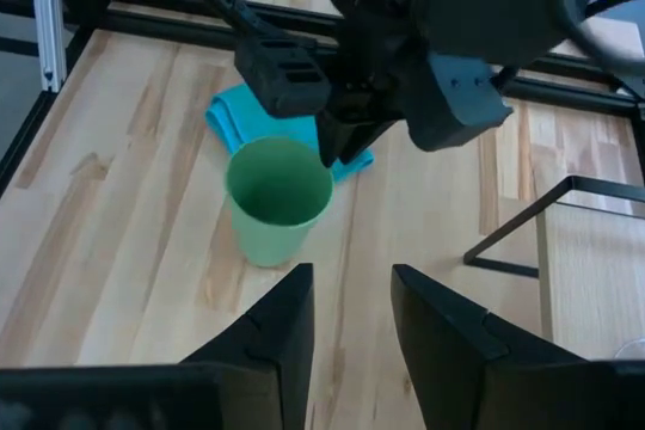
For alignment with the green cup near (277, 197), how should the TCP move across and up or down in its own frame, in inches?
Move 2.3 in to the left and 2.5 in down.
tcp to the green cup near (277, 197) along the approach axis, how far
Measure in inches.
10.7 in in the pointing direction.
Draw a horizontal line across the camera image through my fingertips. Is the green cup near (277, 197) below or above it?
In the camera image, the green cup near (277, 197) is above the fingertips.
